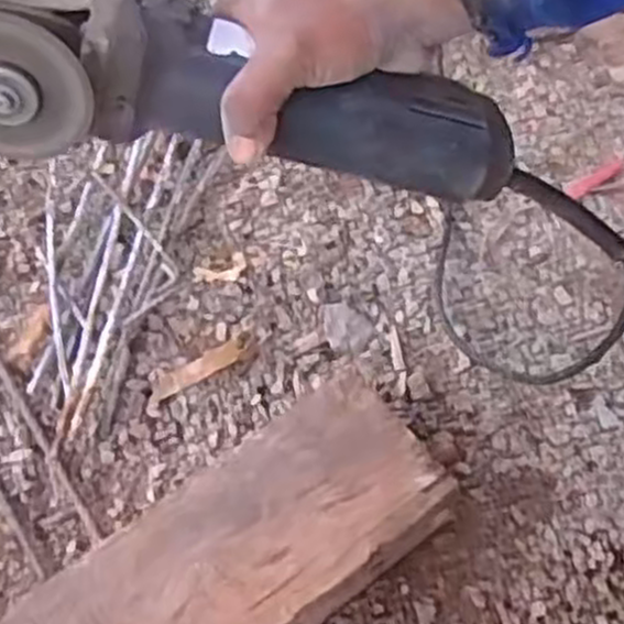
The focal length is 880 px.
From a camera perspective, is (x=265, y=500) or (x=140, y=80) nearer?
(x=140, y=80)

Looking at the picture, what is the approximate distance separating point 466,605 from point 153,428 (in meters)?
0.219

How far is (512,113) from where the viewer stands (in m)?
0.745

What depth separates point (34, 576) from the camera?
1.789 ft

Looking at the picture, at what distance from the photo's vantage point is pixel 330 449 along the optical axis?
53.1cm

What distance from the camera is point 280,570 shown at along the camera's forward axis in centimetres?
49.1

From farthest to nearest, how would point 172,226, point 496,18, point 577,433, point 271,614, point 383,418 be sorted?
point 172,226 → point 577,433 → point 383,418 → point 271,614 → point 496,18

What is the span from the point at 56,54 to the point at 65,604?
0.937 ft

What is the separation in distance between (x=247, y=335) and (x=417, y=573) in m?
0.189

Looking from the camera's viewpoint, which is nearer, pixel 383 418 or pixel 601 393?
pixel 383 418

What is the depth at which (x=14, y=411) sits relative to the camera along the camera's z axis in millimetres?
593

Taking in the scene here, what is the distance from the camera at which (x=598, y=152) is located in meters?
0.723

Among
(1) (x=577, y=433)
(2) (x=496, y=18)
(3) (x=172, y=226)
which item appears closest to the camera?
(2) (x=496, y=18)

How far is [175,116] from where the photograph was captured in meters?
0.408

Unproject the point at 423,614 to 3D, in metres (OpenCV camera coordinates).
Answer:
(0.061, 0.170, 0.536)

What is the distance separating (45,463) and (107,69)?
0.957 feet

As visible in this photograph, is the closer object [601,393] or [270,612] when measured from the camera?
[270,612]

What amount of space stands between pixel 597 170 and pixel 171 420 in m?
0.383

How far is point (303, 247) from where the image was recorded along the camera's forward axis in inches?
26.28

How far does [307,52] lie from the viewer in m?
0.380

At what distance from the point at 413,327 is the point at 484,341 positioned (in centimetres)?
4.9

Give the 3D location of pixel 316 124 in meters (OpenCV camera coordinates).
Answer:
(0.002, -0.089, 0.414)

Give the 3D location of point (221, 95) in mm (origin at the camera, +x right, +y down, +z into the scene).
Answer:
(-42, -102, 406)
